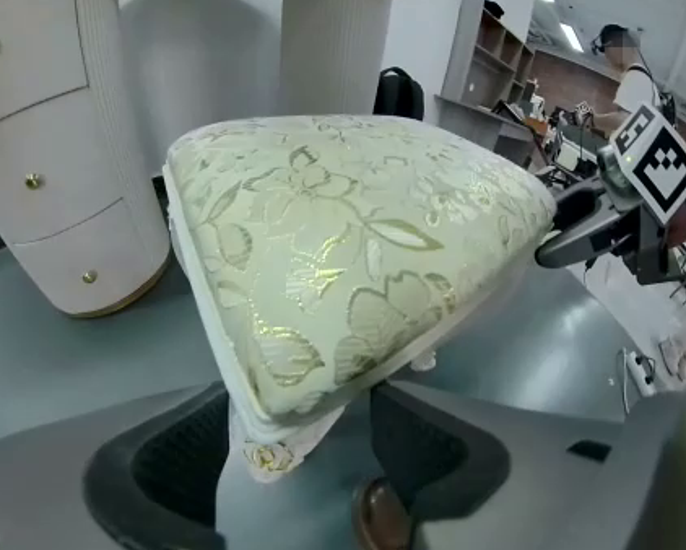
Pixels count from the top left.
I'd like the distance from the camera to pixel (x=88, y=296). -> about 13.9 inches
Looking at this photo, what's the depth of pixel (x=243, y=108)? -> about 29.5 inches
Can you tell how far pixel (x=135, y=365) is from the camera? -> about 14.6 inches
